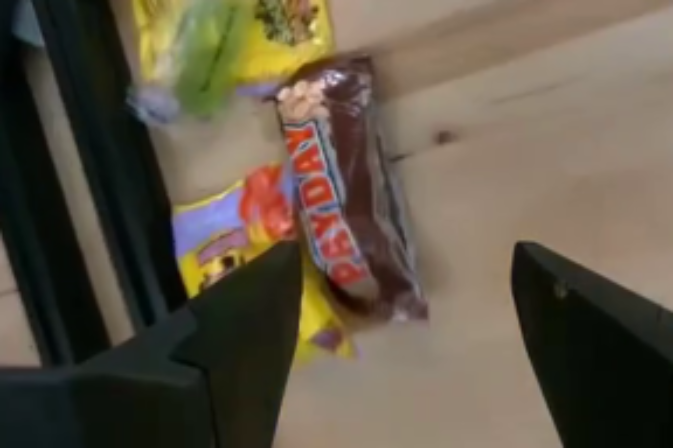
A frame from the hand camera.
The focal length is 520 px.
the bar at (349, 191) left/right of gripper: Left.
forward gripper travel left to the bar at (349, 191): 57 millimeters.
